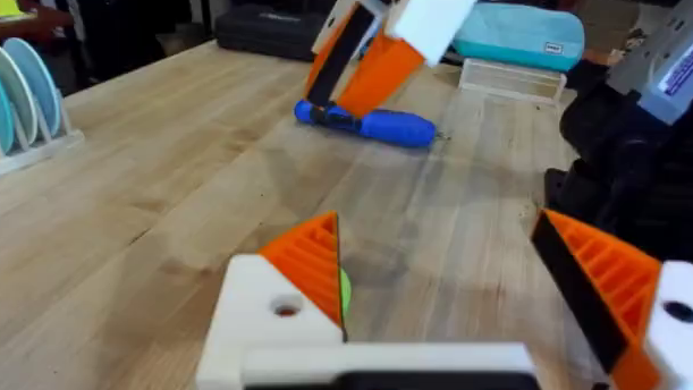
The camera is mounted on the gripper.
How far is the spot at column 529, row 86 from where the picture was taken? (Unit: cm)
78.9 centimeters or so.
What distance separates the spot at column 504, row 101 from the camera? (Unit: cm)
Around 78.0 centimeters.
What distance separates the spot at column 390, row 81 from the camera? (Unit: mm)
It's roughly 254 millimeters from the lens.
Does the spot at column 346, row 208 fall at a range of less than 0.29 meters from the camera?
nope
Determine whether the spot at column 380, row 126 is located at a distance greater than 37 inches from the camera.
nope
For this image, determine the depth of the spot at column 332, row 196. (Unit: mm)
Roughly 478 millimeters from the viewpoint.
